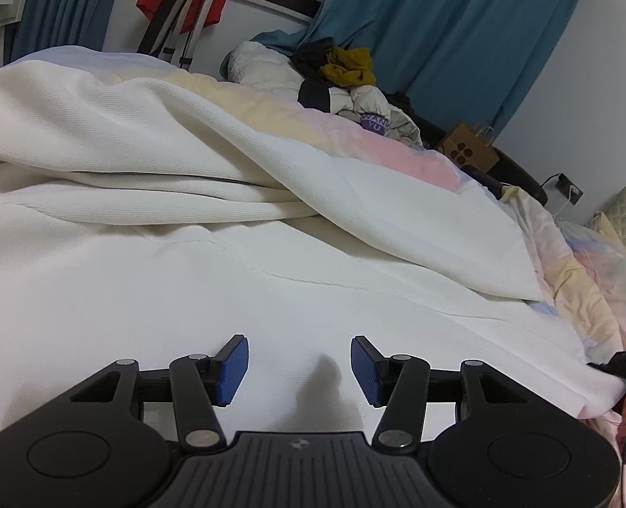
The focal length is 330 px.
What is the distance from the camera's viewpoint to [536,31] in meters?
1.365

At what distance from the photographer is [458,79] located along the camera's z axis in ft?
5.236

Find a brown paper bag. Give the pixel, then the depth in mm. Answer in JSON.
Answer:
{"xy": [469, 153], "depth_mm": 1610}

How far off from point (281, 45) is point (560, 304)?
4.474ft

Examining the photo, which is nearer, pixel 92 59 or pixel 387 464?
pixel 387 464

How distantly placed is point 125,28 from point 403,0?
1.354m

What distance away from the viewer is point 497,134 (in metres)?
1.877

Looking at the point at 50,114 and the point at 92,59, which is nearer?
the point at 50,114

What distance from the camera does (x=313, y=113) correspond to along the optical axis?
582mm

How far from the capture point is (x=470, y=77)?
1595 millimetres

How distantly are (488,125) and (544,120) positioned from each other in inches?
15.84

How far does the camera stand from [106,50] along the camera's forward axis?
1.167m

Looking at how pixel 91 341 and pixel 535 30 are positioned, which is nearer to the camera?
pixel 91 341

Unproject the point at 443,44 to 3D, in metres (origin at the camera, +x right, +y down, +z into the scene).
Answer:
(0.711, -1.126, 1.427)

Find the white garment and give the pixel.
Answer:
(165,274)

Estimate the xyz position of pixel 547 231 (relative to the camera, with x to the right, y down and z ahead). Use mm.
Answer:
(659, -68, 766)

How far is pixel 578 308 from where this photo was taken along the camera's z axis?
0.588 metres

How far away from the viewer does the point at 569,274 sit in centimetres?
64.3

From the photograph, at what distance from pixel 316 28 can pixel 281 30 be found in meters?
0.154
